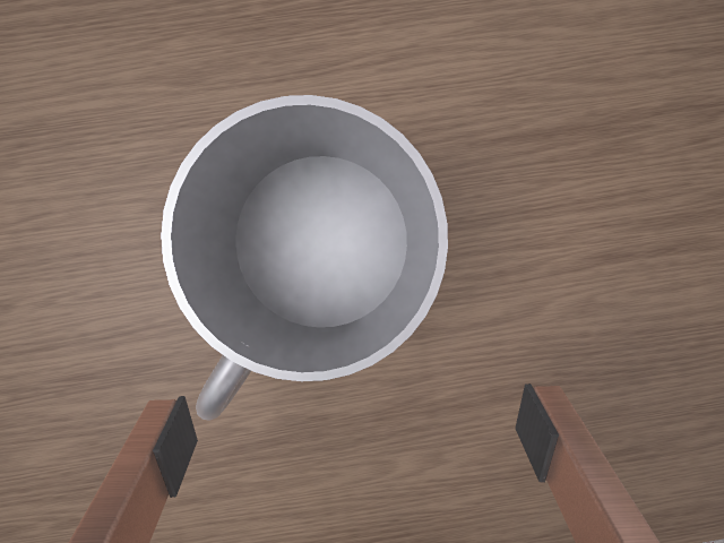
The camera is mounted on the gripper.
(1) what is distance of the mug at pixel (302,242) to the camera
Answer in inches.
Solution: about 8.2in
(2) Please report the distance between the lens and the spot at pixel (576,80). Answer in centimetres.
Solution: about 21.1cm
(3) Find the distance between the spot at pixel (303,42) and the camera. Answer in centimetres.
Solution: about 20.6cm
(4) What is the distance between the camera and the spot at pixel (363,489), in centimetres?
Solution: about 22.1cm
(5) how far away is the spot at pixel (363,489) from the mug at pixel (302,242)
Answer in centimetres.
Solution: about 13.4cm
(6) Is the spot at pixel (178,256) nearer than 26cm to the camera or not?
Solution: yes
